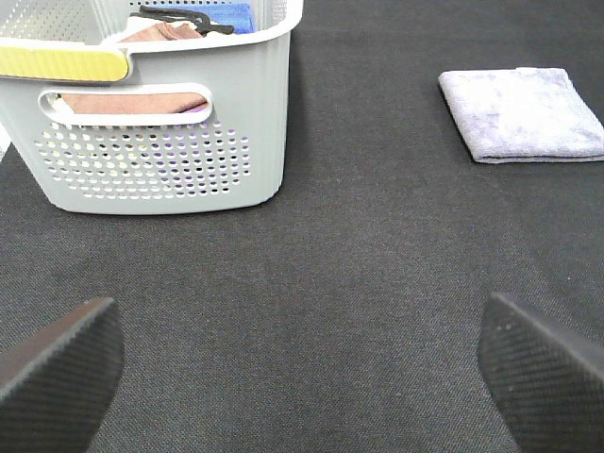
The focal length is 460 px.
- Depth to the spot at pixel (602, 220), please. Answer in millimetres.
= 446
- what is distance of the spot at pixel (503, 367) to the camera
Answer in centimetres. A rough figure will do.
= 10
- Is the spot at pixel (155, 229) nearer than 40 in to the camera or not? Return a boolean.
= True
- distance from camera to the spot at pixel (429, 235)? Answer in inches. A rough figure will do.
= 17
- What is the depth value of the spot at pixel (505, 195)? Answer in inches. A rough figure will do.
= 18
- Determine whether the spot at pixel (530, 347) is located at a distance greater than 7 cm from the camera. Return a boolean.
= True
